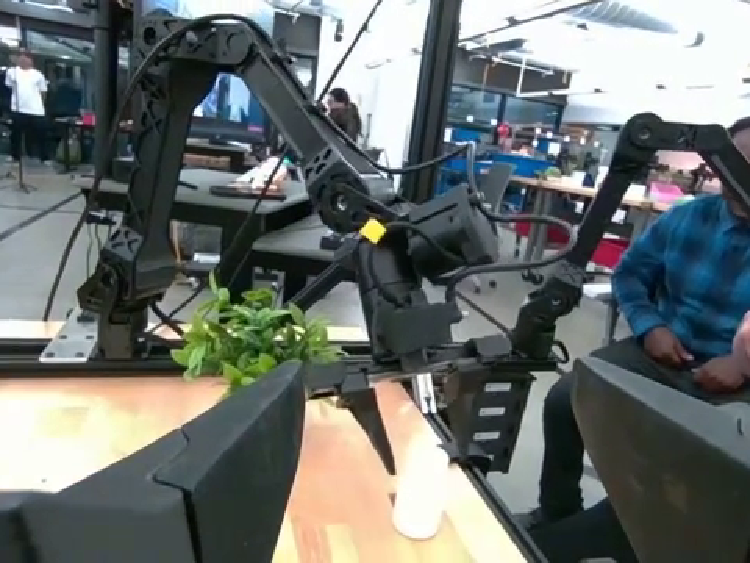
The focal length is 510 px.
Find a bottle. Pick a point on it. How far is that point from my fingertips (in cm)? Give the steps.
Where the fingertips would meet: at (435, 375), depth ≈ 11.0 cm
Bottle: at (421, 498), depth ≈ 47.6 cm
Forward = object depth - fingertip depth = 47.6 - 11.0 = 36.6 cm
Right of the fingertips ≈ 2.1 cm
Down from the fingertips ≈ 18.0 cm
Total distance = √(forward² + right² + down²) = √(36.6² + 2.1² + 18.0²) = 40.8 cm
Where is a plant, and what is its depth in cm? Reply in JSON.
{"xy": [247, 337], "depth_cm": 47.0}
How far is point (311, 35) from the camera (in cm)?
500.9
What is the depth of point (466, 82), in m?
5.07
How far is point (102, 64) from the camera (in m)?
1.15
